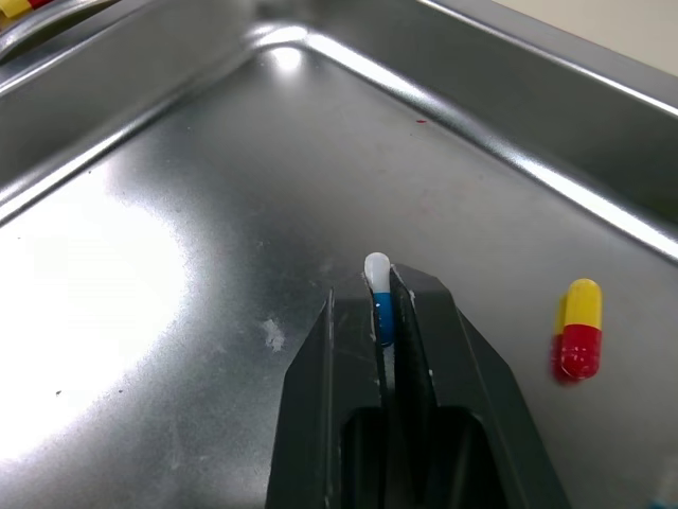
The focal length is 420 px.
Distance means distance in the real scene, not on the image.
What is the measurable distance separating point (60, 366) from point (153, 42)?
0.11 m

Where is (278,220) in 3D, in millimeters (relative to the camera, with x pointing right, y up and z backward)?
(-18, 10, -119)

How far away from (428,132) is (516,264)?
0.168 feet

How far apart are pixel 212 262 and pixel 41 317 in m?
0.05

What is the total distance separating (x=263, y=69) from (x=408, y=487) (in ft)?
0.47

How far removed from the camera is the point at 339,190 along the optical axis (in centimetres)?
12.3

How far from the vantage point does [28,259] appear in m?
0.12

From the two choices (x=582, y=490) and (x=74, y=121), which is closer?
(x=582, y=490)

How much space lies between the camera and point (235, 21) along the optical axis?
0.496 feet

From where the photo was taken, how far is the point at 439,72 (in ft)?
0.41

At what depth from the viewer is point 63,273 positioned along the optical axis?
11.6 centimetres

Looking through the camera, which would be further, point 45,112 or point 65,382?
point 45,112

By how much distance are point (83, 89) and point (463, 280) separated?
13.3 cm

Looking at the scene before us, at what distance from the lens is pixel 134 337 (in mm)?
105

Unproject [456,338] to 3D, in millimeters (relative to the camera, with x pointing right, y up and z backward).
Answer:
(20, -14, -70)

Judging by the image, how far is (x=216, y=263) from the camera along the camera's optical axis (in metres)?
0.11

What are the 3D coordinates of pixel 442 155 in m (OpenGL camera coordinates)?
(0.031, 0.031, -0.127)

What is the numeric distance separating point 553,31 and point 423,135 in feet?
0.14

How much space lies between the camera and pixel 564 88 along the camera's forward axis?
107mm

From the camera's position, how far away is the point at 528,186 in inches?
4.63

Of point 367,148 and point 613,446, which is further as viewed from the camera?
point 367,148
